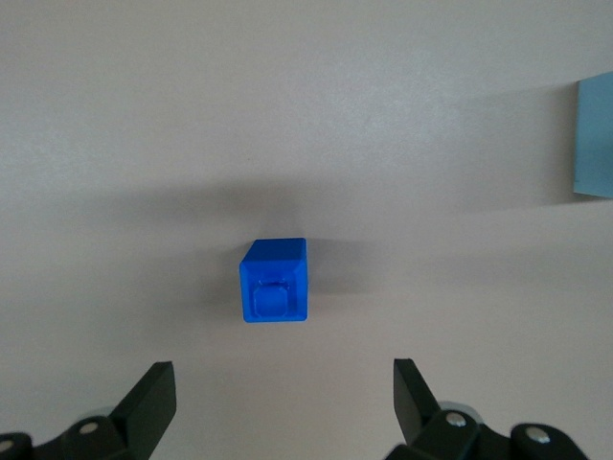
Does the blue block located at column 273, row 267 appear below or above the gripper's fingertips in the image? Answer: above
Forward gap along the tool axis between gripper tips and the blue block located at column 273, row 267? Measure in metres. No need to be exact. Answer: about 0.10 m
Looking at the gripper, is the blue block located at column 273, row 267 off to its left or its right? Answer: left
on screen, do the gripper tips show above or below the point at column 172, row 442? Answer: above
